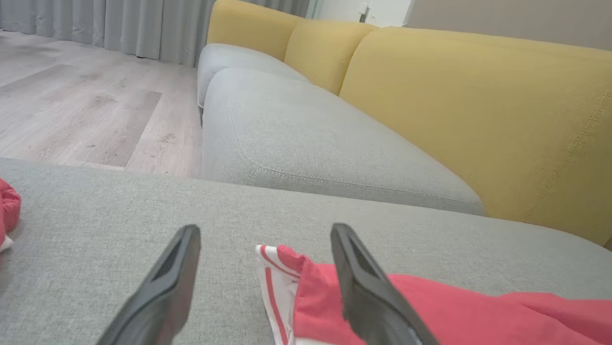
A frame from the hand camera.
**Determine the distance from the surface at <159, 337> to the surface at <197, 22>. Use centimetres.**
365 centimetres

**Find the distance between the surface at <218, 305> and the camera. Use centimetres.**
19 centimetres

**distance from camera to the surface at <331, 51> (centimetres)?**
181 centimetres

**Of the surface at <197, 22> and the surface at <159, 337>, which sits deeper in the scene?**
The surface at <197, 22>

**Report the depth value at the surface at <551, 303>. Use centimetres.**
25 centimetres

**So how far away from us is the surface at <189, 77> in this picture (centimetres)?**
279 centimetres

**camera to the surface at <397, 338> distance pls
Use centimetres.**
7 centimetres

